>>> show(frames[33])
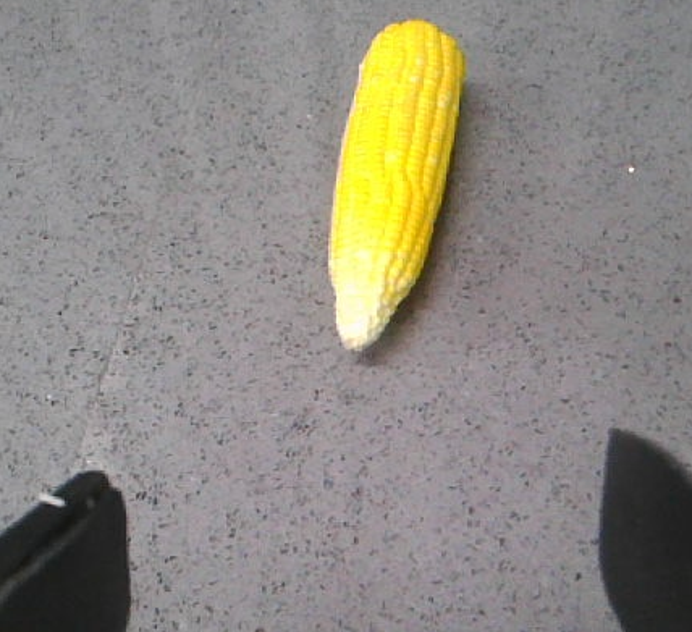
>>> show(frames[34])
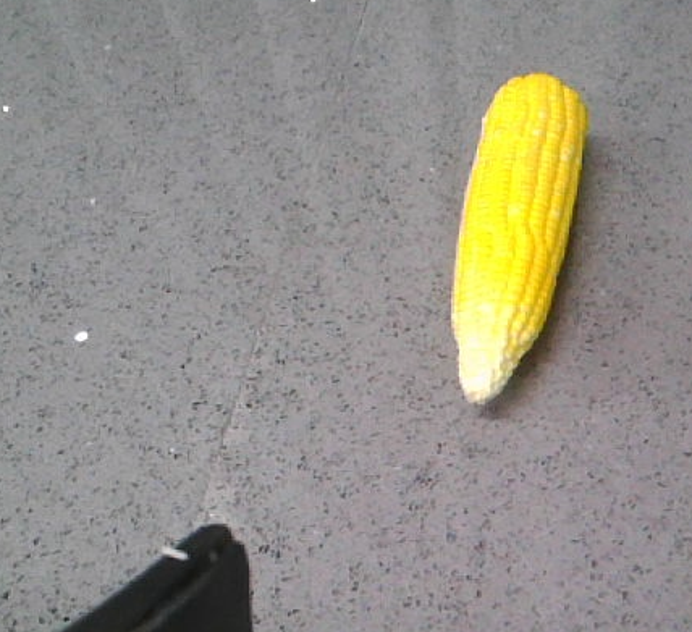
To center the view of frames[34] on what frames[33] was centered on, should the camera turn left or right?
Right.

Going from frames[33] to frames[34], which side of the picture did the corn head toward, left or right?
Right.

